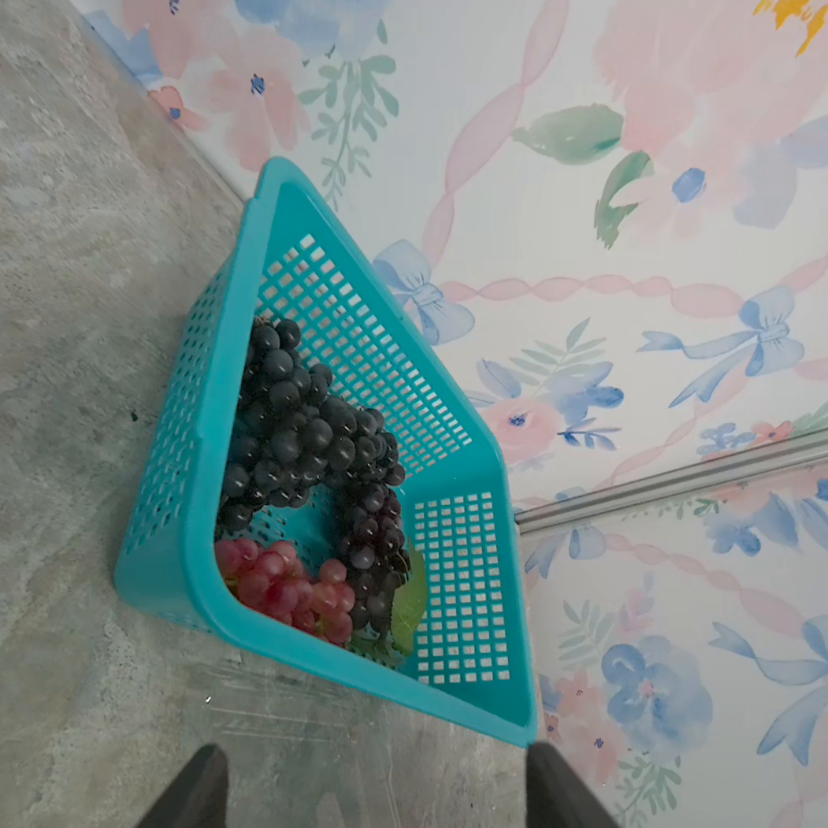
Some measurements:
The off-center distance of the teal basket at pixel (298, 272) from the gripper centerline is 54 mm to the left.
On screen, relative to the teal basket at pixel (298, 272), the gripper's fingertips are lower.
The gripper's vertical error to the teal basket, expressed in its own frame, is 36 mm up.
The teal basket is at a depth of 353 mm.
